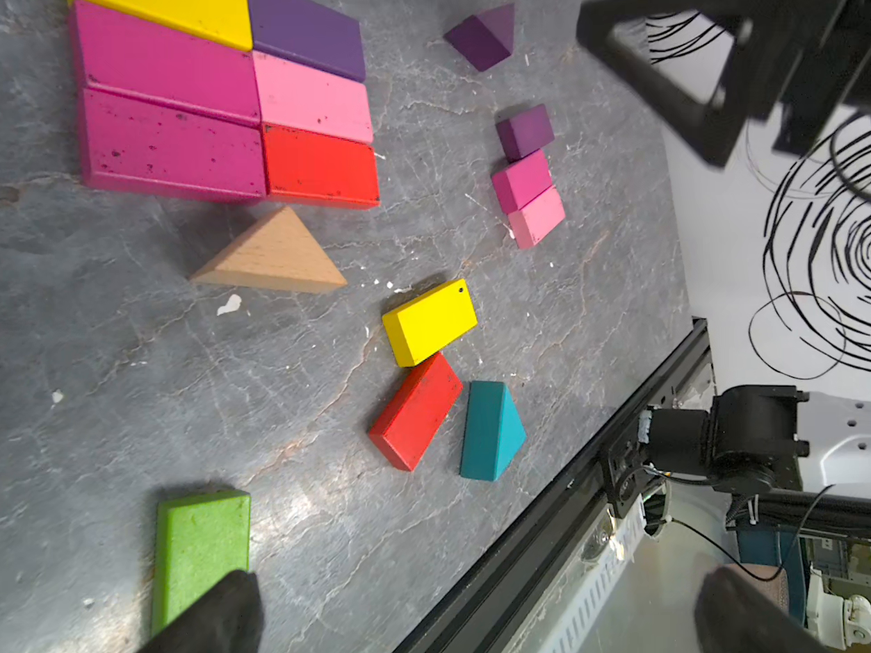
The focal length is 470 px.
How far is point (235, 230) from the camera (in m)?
0.205
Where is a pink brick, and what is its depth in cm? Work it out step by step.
Pixel: (307, 98)
Edges: (258, 86), (368, 109)
Apparent size = sqrt((368 - 258)^2 + (109 - 86)^2) = 112 px
True size ≈ 5.5 cm
Depth = focal length * true size / apparent size = 470 * 5.5 / 112 = 23.1 cm
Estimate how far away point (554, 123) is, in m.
0.429
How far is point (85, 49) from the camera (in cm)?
15.8
